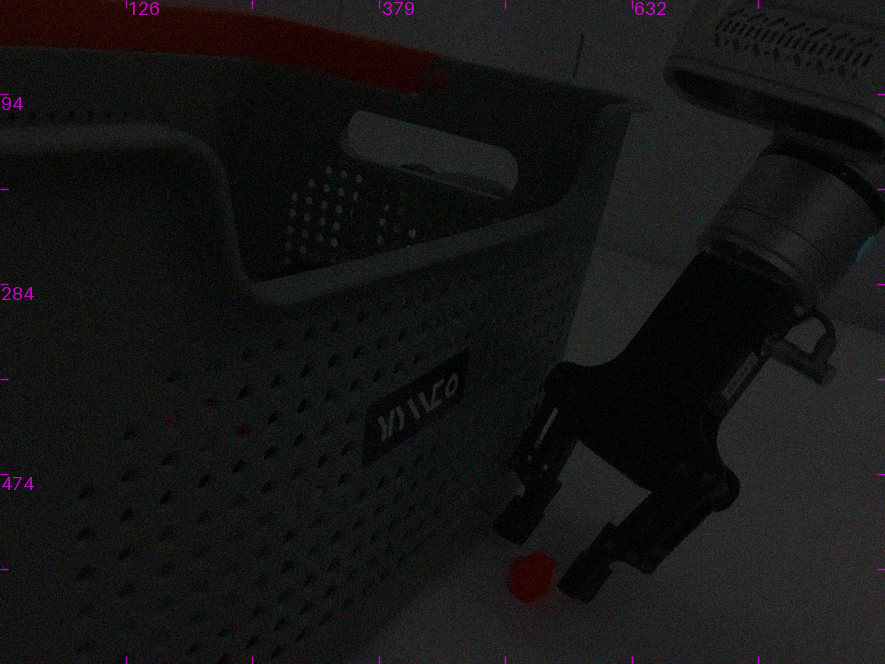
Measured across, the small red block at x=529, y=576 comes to 2 centimetres.
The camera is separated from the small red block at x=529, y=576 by 35 centimetres.
